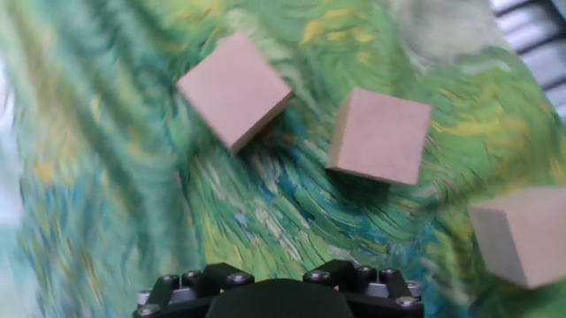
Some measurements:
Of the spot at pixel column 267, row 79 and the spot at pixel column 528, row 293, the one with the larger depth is the spot at pixel column 528, row 293.
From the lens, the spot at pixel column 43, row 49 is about 33 centimetres away.
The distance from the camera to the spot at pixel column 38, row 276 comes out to 32 centimetres.
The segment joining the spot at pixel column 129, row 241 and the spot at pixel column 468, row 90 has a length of 31 centimetres.
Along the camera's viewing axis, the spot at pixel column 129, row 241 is 32 centimetres out.
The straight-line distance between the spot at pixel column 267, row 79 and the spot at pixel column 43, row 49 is 20 centimetres.
